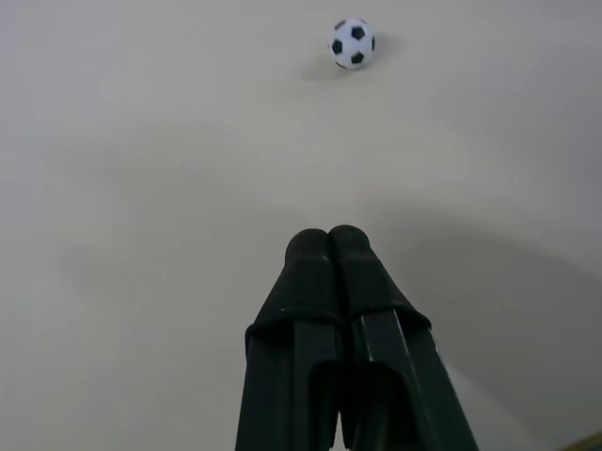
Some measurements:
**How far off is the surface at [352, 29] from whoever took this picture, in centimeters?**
18.4

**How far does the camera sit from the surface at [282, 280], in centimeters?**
7.3

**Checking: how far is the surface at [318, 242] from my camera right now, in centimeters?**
8.4

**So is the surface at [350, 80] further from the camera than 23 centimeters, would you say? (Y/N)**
N

